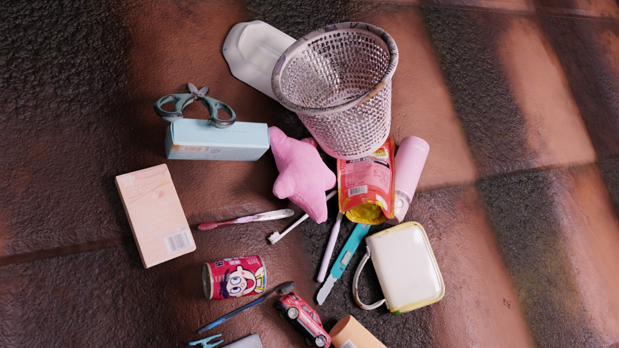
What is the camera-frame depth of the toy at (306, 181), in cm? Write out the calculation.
Edges: (311, 137), (317, 223)
True size across the line of sight ≈ 16.4 cm
Apparent size = √((317 − 311)² + (223 − 137)²) = 86 px
Focal length ≈ 440 px
Depth = focal length × true size / apparent size = 440 × 16.4 / 86 = 83.9 cm
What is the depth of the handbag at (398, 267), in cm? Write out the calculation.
Edges: (352, 291), (437, 262)
True size across the line of sight ≈ 17.8 cm
Apparent size = √((437 − 352)² + (291 − 262)²) = 90 px
Depth = focal length × true size / apparent size = 440 × 17.8 / 90 = 87.0 cm
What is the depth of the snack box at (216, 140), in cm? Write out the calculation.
Edges: (164, 139), (269, 141)
True size across the line of sight ≈ 18.7 cm
Apparent size = √((269 − 164)² + (141 − 139)²) = 105 px
Depth = focal length × true size / apparent size = 440 × 18.7 / 105 = 78.4 cm
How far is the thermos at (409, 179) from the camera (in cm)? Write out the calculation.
Edges: (417, 136), (387, 223)
True size across the line of sight ≈ 19.7 cm
Apparent size = √((417 − 387)² + (223 − 136)²) = 92 px
Depth = focal length × true size / apparent size = 440 × 19.7 / 92 = 94.2 cm
